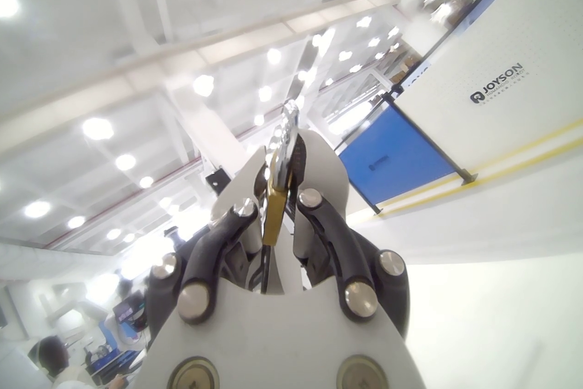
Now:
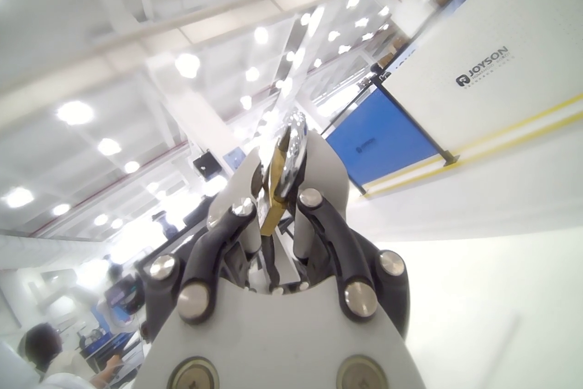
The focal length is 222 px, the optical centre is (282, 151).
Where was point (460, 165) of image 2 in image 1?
[478, 184]
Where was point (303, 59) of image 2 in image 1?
[315, 78]
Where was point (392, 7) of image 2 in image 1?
[403, 26]
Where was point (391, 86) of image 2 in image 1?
[403, 103]
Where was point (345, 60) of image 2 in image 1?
[357, 78]
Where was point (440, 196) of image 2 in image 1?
[458, 216]
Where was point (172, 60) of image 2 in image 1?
[189, 80]
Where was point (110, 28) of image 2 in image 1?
[132, 50]
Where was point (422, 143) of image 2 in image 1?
[438, 161]
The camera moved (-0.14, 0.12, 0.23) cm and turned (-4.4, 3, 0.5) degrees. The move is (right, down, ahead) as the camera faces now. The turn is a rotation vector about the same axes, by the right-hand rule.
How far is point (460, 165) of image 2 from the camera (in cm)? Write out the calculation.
Same point in image 1: (478, 184)
Lens distortion: too large to triangulate
Depth by eye ≈ 194.7 cm
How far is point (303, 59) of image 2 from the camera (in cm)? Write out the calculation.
Same point in image 1: (315, 78)
Lens distortion: small
Corrected for the turn = (315, 78) rotated by (4.4, -3, -0.5) degrees = (303, 59)
Shift in x = 303 − 303 = 0 px, too small to triangulate
Depth by eye ≈ 483.0 cm
